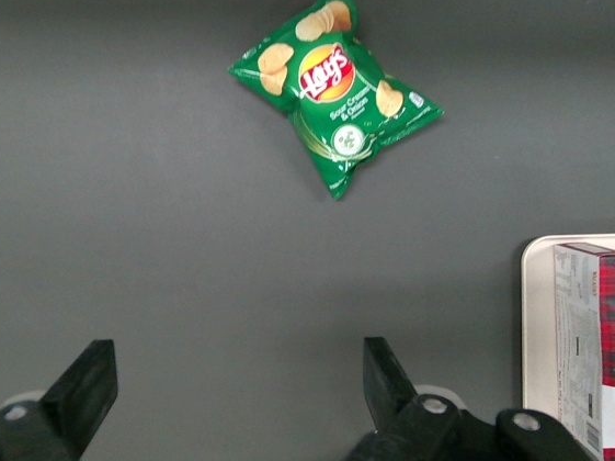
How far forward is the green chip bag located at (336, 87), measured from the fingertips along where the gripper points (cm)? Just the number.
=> 33.4
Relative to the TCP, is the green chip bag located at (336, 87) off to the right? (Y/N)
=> Y.
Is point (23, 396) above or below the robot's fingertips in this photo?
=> Below.
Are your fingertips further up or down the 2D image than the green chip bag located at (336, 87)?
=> Down.
